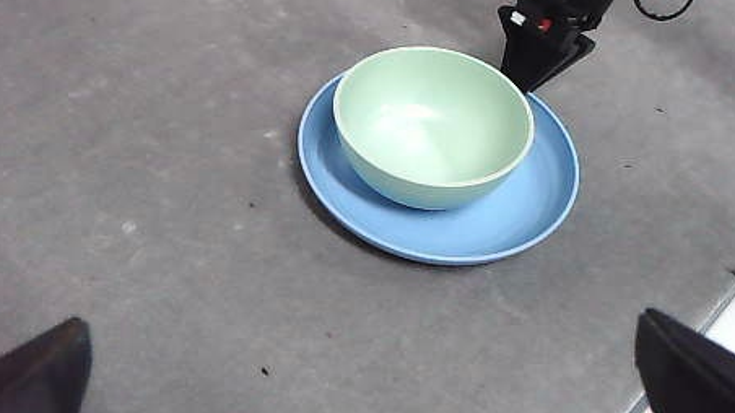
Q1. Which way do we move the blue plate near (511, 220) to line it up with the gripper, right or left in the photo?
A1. left

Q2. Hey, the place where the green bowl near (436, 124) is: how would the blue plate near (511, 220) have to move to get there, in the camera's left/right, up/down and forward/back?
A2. left 46 mm, then up 68 mm, then forward 55 mm

